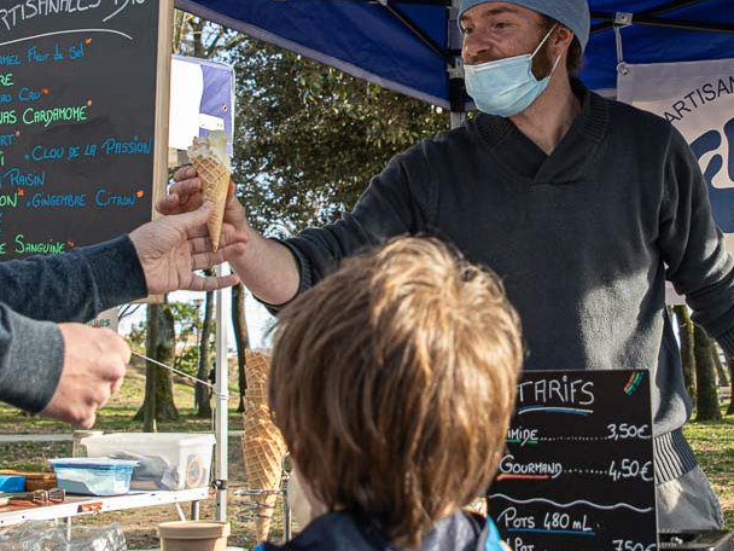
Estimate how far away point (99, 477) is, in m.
4.496
